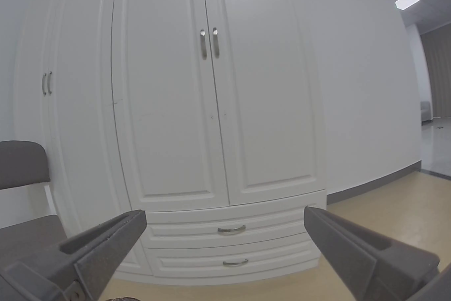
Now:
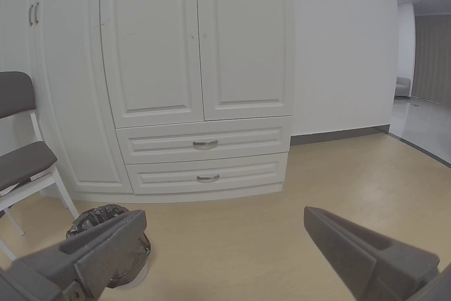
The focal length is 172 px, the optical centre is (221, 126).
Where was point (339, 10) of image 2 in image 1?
[354, 55]
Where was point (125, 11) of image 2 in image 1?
[138, 89]
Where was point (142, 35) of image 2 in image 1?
[157, 116]
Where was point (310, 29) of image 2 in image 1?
[329, 81]
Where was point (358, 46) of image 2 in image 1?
[378, 89]
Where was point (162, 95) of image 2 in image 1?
[182, 180]
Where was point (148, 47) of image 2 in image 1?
[164, 129]
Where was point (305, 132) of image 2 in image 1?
[338, 189]
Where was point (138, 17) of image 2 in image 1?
[151, 96]
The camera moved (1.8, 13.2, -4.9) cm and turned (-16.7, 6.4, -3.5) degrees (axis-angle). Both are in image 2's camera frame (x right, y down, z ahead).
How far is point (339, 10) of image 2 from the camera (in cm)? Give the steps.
In image 1: (354, 55)
Lens distortion: too large to triangulate
Estimated depth ≈ 104.7 cm
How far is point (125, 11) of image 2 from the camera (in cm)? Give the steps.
In image 1: (138, 89)
Lens distortion: too large to triangulate
Estimated depth ≈ 53.3 cm
